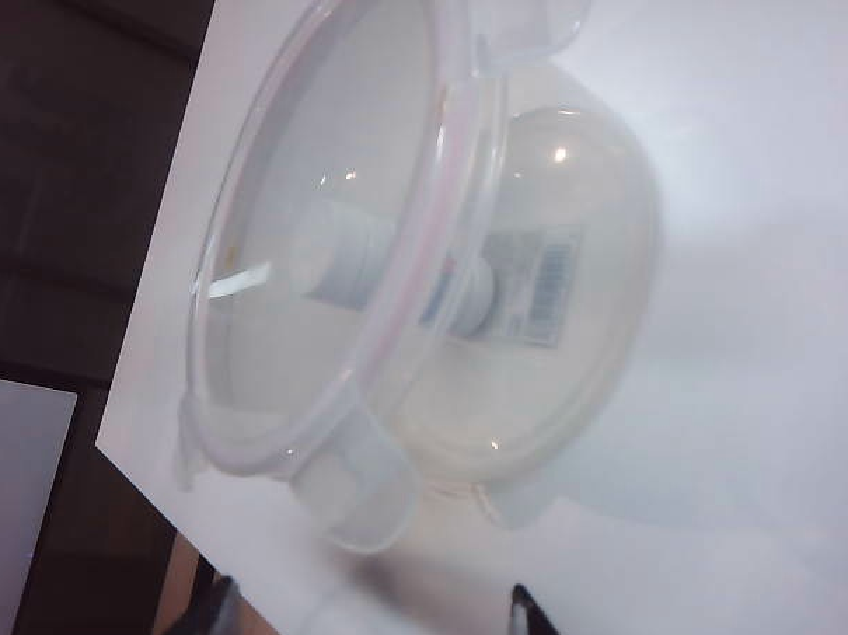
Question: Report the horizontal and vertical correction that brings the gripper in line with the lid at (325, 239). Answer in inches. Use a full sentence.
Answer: For a straight-on approach to the lid at (325, 239), shift the end effector 1.1 in to the left and 0.1 in up.

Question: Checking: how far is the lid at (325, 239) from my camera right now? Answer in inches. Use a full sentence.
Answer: Looking through the camera, the lid at (325, 239) is about 8.0 in away.

